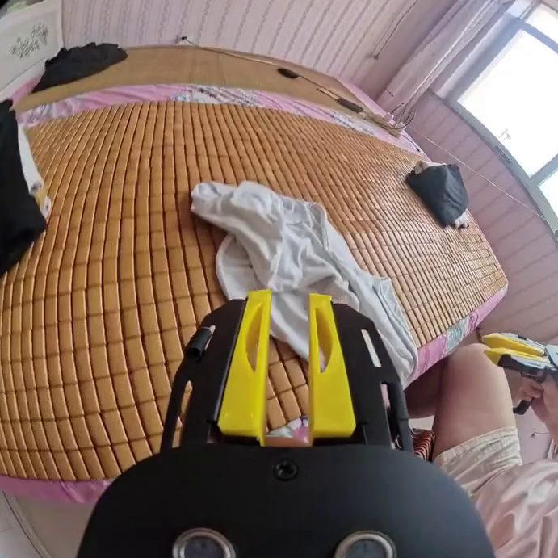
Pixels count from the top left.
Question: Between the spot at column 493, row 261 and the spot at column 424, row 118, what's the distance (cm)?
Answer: 136.0

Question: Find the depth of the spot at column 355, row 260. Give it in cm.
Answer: 40.7

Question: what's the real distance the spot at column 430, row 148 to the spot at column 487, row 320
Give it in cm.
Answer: 139.8

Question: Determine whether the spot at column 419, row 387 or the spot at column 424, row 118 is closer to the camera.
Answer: spot at column 419, row 387

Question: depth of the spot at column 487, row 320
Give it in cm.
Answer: 122.8

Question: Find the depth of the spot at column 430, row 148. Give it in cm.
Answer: 138.1

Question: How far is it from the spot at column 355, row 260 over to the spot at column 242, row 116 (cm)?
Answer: 50.3

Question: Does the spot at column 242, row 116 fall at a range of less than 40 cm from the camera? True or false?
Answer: False

